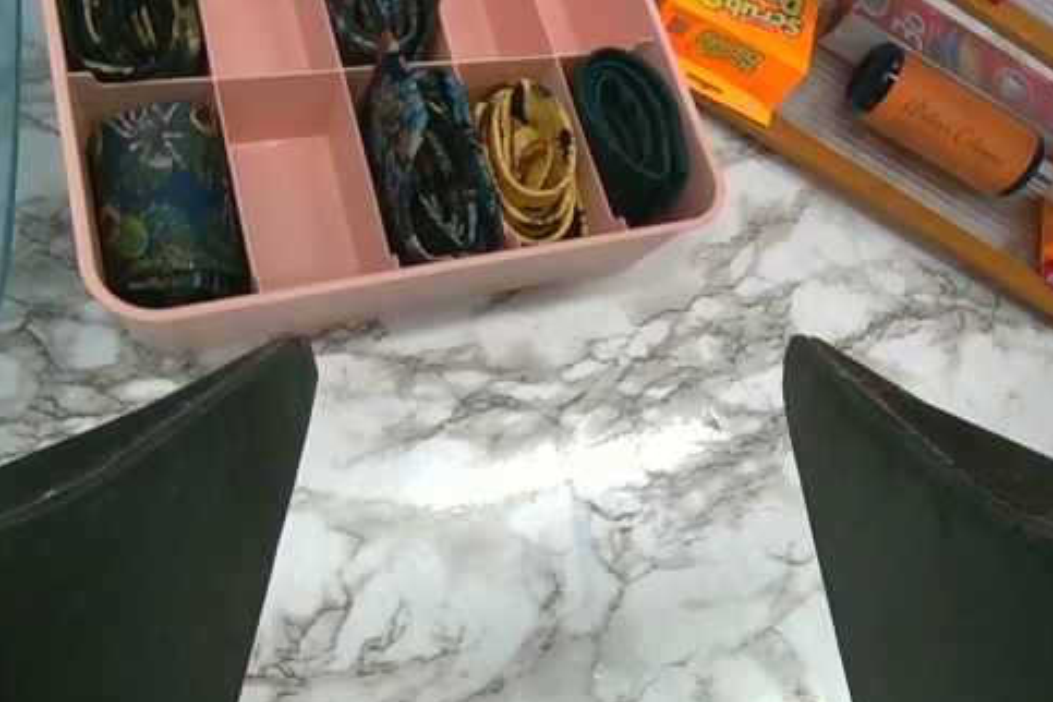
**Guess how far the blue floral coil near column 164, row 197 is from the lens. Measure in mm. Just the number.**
352

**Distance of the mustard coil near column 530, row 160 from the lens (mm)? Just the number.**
447

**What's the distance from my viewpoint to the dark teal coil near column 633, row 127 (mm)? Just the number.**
474

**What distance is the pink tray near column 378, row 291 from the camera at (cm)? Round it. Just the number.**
39

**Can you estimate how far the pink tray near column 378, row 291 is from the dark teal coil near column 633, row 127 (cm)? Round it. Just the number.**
17

